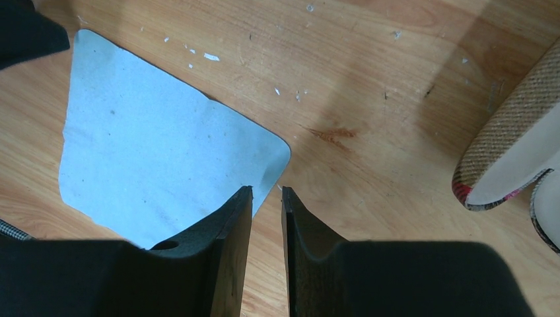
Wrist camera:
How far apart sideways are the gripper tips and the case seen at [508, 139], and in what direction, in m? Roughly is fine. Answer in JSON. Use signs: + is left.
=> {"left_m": -0.07}
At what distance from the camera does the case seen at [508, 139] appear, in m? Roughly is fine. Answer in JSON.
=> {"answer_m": 0.08}
